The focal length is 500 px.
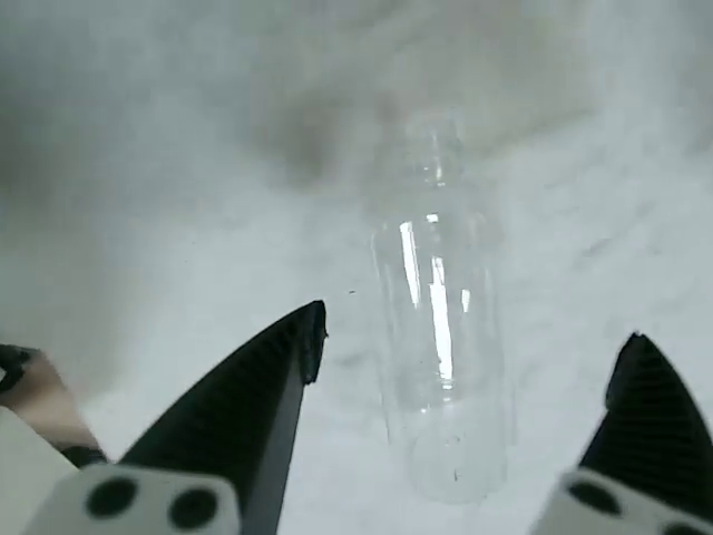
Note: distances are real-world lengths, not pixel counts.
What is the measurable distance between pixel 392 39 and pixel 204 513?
130 millimetres

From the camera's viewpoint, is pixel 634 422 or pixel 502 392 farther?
pixel 502 392

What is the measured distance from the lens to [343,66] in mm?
146

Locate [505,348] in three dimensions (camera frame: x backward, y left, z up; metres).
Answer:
(-0.190, -0.052, -0.030)

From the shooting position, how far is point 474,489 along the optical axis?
0.21 m

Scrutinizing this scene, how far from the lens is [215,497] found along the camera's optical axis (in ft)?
0.23

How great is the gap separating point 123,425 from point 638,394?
160 mm

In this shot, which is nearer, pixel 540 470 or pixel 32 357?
pixel 32 357

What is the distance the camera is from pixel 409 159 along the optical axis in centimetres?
15.9

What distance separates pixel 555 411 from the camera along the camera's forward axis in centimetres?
20.4

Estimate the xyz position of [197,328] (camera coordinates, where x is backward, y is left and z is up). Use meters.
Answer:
(-0.167, 0.057, -0.020)

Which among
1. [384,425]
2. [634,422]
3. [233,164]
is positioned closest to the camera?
[634,422]

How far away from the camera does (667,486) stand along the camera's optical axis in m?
0.08

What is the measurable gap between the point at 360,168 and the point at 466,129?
3.6 centimetres

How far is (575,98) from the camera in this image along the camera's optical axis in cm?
16.2

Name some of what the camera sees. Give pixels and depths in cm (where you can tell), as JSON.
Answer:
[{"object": "white table", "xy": [133, 168], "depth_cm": 14.7}, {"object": "clear bottle", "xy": [440, 344]}]

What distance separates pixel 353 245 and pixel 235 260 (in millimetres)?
38

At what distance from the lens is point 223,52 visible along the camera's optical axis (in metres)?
0.14
